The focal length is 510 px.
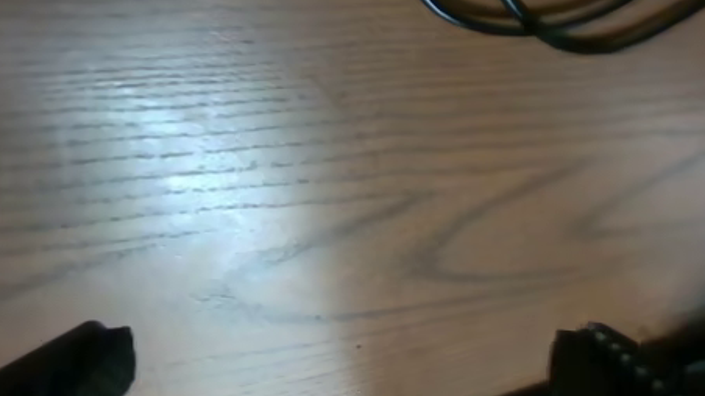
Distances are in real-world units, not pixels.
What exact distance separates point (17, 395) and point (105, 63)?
0.326 ft

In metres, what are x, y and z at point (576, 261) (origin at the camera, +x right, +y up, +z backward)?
(0.128, -0.036, -0.292)

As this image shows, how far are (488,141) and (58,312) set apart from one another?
0.182 metres

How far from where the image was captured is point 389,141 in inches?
7.66

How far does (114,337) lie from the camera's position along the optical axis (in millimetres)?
99

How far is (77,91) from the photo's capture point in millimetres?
144

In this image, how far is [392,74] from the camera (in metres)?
0.177

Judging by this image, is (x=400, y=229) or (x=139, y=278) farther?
(x=400, y=229)

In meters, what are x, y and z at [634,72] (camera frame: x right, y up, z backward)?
(0.122, 0.055, -0.218)

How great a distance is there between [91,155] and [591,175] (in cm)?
22.1

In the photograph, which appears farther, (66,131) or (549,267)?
(549,267)

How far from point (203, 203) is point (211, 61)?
0.054 meters

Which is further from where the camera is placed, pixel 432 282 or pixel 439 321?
pixel 439 321

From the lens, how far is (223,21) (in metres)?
0.147

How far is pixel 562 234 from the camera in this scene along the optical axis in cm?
27.1

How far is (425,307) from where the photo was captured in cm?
26.9

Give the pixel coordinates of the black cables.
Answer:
(576, 42)

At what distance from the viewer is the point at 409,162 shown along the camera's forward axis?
20.5 centimetres
